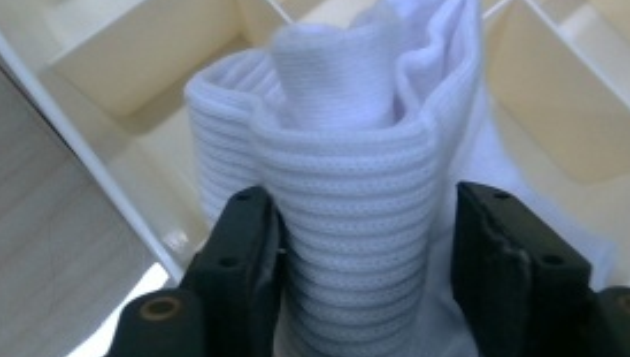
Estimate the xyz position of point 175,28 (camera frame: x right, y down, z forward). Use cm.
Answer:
(-4.2, -4.5, 15.3)

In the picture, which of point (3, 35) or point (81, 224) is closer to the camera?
point (3, 35)

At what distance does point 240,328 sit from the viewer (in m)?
0.069

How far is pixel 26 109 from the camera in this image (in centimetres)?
17.9

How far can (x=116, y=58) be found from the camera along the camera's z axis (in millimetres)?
146

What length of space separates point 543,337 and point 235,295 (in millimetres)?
43

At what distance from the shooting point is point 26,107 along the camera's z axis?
17.9 centimetres

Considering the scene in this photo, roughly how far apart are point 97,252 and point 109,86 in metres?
0.056

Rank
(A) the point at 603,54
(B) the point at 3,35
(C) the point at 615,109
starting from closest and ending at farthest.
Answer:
(B) the point at 3,35
(C) the point at 615,109
(A) the point at 603,54

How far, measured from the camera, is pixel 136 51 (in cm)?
15.0

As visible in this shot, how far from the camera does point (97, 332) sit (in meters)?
0.165

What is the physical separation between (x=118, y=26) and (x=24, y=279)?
9.2 cm

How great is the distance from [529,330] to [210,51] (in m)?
0.142

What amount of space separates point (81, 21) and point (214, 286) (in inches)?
5.70

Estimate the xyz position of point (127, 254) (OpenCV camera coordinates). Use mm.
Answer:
(-63, 26, 170)

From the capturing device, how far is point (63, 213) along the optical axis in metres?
0.172

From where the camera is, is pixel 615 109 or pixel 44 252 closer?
pixel 615 109

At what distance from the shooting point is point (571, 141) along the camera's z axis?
165 millimetres

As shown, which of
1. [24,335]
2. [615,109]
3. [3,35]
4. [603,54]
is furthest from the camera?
[603,54]

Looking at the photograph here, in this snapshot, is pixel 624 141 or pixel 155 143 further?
pixel 155 143

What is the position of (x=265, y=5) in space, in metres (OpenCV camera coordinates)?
(-0.014, -0.048, 0.141)

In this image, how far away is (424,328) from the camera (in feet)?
0.295

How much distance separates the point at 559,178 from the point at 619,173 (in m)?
0.024
